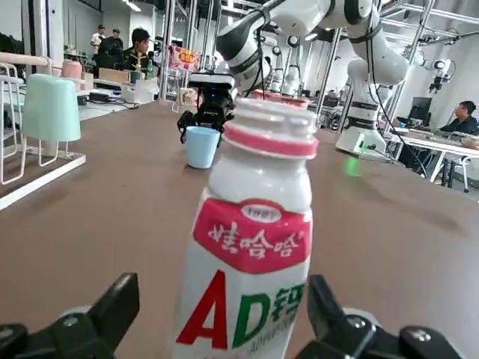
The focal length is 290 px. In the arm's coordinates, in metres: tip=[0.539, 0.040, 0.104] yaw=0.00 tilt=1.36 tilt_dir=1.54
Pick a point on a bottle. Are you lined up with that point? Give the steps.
Bottle: at (254, 253)
Spot straight below the gripper: below the image
Error right in the image ≈ 0.009 m
Error up in the image ≈ -0.030 m (measured in the arm's xy plane; from this camera angle, the point appears above the landing spot)
Image right, in the arm's axes = (cos(yaw), sin(yaw)) = (cos(0.00), sin(0.00)) = (1.000, 0.000)
Image up, in the arm's axes = (-sin(yaw), cos(yaw)) = (0.000, 1.000)
Move = error right × image right + error up × image up = 0.009 × (1.000, 0.000) + (-0.030) × (0.000, 1.000) = (0.009, -0.030) m
Target = tip + move = (0.539, 0.040) + (0.009, -0.030) = (0.548, 0.010) m
Distance to move = √(0.009² + (-0.030)²) = 0.031 m
Lined up (within 0.02 m)? 0.031 ≥ 0.02, so no
